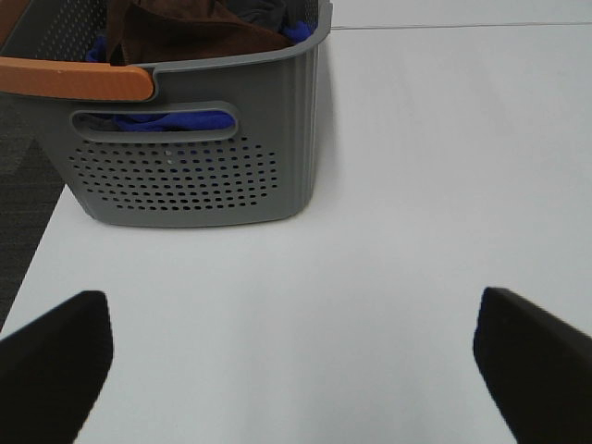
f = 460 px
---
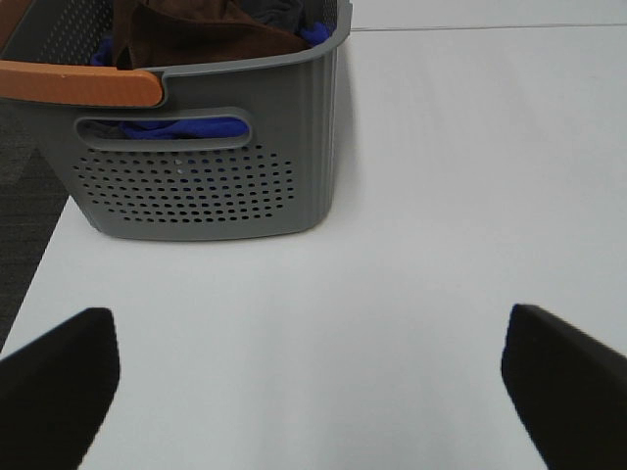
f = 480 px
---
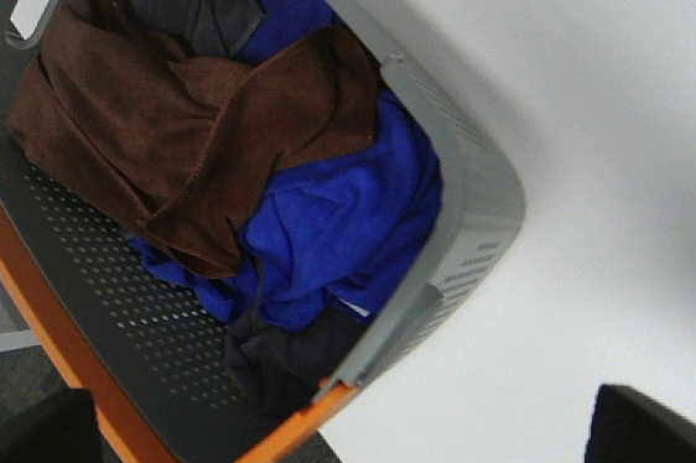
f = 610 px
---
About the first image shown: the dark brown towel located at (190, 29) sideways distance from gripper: left 101 millimeters
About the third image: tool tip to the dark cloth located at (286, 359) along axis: 283 millimeters
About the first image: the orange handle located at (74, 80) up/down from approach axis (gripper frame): up 40 millimeters
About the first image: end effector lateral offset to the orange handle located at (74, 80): left 142 millimeters
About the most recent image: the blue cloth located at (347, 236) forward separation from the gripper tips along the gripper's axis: 279 millimeters
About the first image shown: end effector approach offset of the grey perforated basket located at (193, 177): 273 millimeters
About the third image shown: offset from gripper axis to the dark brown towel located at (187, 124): left 107 millimeters; up 14 millimeters
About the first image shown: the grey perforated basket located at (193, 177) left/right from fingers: left 82 millimeters
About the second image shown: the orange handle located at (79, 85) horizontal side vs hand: left
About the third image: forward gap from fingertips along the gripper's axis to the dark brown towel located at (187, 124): 348 millimeters
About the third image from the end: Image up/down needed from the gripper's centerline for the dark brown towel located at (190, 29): up
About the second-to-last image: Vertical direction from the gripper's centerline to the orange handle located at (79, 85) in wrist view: up
